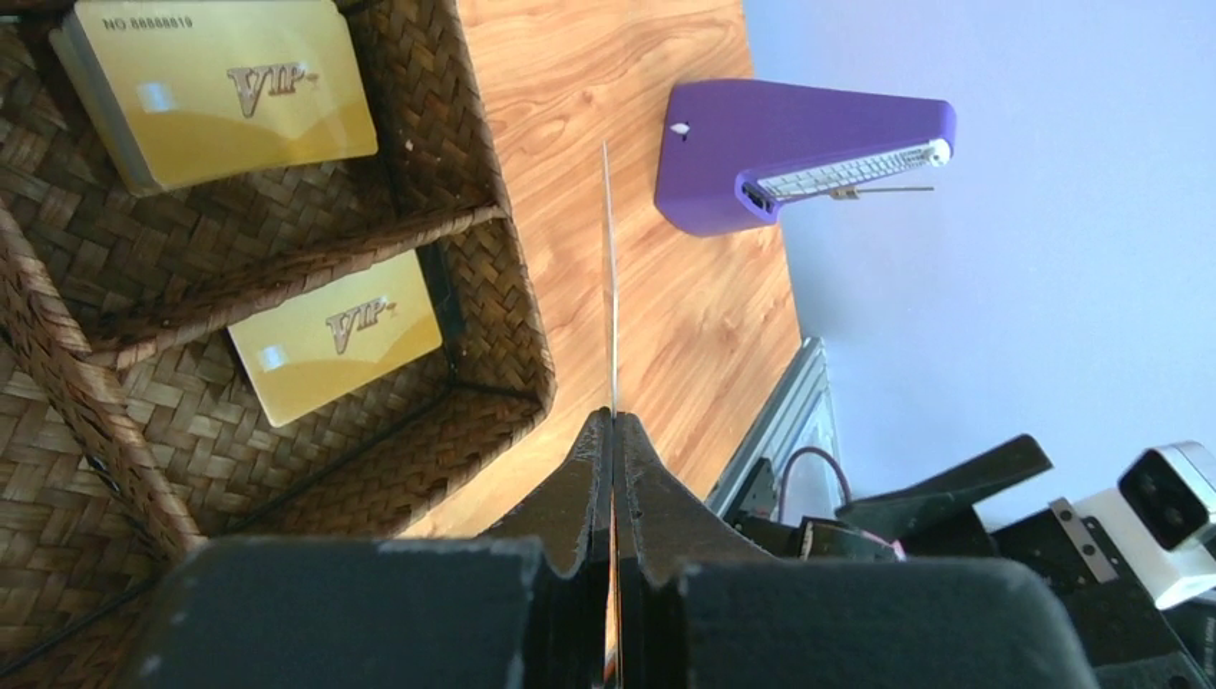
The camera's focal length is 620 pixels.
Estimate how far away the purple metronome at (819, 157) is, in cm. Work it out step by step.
True size ≈ 20.2 cm
Opposite edges: (660, 157), (950, 157)
Apparent size = 950 - 660 = 290 px
Distance = focal length × true size / apparent size = 620 × 20.2 / 290 = 43.2 cm
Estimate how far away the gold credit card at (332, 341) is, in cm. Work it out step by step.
True size ≈ 8.2 cm
Opposite edges: (250, 378), (429, 298)
Apparent size = √((429 - 250)² + (378 - 298)²) = 196 px
Distance = focal length × true size / apparent size = 620 × 8.2 / 196 = 25.9 cm
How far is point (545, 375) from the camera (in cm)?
28.5
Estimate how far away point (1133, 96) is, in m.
0.508
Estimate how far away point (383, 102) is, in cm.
27.2
